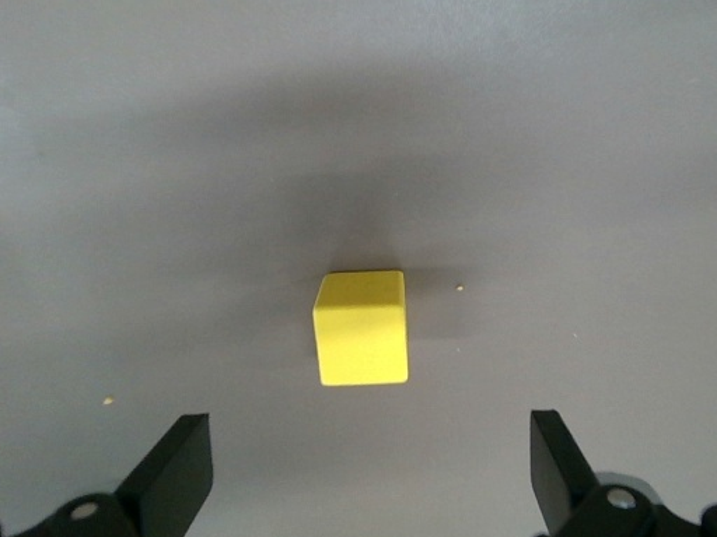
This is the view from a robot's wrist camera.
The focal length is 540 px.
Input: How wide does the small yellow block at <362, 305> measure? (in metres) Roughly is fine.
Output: ~0.05m
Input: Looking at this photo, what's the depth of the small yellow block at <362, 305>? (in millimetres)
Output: ~295mm
